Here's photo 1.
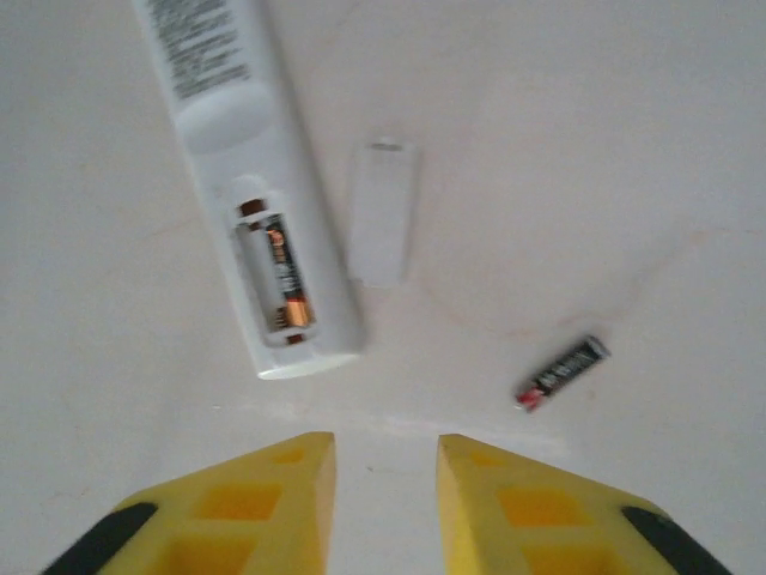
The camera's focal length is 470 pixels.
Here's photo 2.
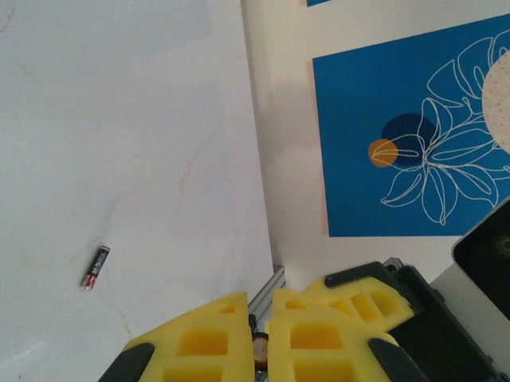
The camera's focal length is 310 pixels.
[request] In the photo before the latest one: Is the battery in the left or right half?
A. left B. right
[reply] B. right
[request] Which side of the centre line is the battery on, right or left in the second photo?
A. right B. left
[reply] B. left
